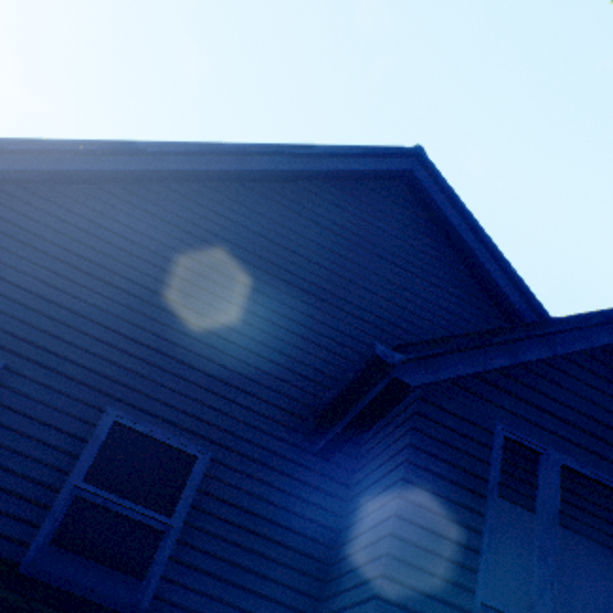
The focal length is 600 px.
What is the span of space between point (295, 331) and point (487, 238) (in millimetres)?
3097

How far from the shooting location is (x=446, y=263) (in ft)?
27.5

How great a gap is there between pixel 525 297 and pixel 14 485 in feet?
20.5

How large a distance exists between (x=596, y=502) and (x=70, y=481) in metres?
5.89

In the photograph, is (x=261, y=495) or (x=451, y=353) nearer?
(x=451, y=353)

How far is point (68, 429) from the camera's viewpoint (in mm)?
5178

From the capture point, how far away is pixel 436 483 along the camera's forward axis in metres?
4.90

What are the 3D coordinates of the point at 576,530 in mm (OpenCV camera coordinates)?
(3070, 2564, 6619)

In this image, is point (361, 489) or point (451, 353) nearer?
point (451, 353)

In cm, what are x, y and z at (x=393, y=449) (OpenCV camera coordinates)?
(78, 130, 530)

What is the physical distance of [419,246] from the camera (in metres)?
8.39

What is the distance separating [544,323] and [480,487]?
64.6 inches

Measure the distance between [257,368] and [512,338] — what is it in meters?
2.52

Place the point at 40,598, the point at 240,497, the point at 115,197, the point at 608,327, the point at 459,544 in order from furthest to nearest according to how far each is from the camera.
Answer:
the point at 115,197 > the point at 608,327 > the point at 240,497 > the point at 459,544 > the point at 40,598

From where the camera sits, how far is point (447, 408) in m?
5.42

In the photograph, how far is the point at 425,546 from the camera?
4.53 metres

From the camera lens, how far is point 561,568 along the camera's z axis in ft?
29.4

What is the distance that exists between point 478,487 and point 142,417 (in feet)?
10.1

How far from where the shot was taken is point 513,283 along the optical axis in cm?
796

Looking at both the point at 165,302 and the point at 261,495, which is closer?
the point at 261,495

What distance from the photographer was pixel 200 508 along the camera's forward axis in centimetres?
519

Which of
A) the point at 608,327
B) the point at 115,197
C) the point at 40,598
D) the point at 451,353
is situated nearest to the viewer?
the point at 40,598

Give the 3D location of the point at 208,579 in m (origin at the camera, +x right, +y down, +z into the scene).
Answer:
(-0.84, 2.34, 4.85)
